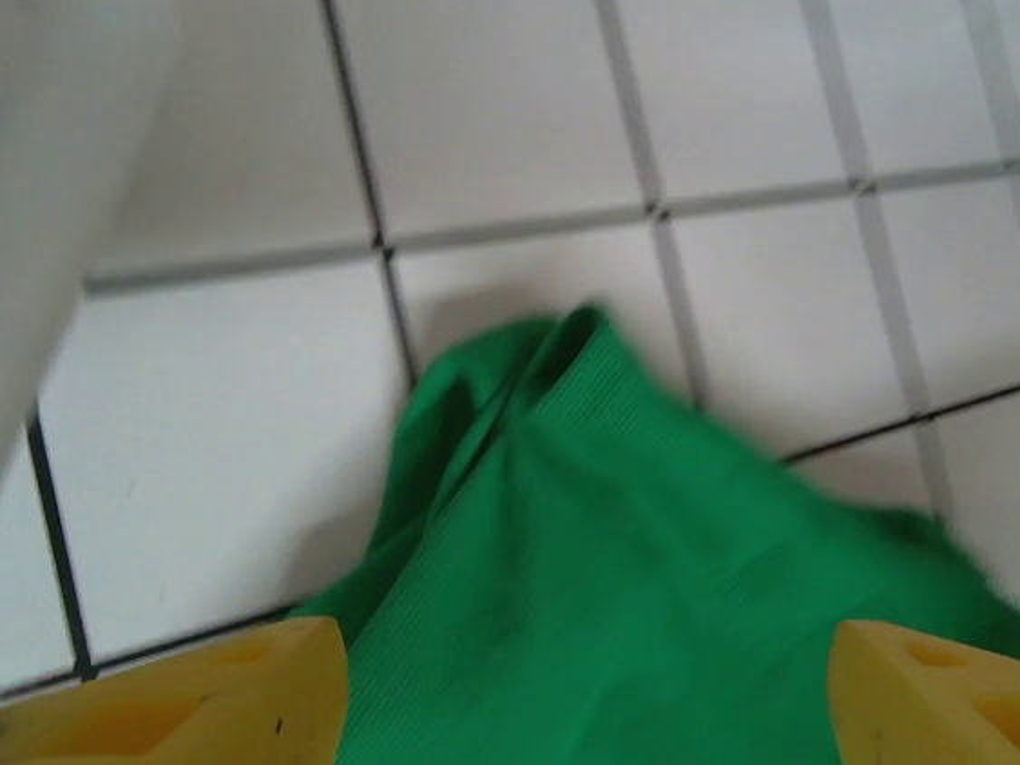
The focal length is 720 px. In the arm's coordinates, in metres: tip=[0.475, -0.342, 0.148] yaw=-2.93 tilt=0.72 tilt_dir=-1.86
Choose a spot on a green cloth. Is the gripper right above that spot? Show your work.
Green cloth: at (593, 602)
Going straight down, the gripper lands at: (437, 585)
Offset right in the image ≈ 0.044 m
Offset up in the image ≈ -0.007 m
Image right, in the arm's axes = (cos(yaw), sin(yaw)) = (cos(-2.93), sin(-2.93)) = (-0.978, -0.210)
Image up, in the arm's axes = (-sin(yaw), cos(yaw)) = (0.210, -0.978)
Move = offset right × image right + offset up × image up = 0.044 × (-0.978, -0.210) + (-0.007) × (0.210, -0.978) = (-0.045, -0.002) m
New position = tip + move = (0.475, -0.342) + (-0.045, -0.002) = (0.430, -0.344) m
Length of the move = √((-0.045)² + (-0.002)²) = 0.045 m
Lined up (within 0.02 m)? 0.045 ≥ 0.02, so no
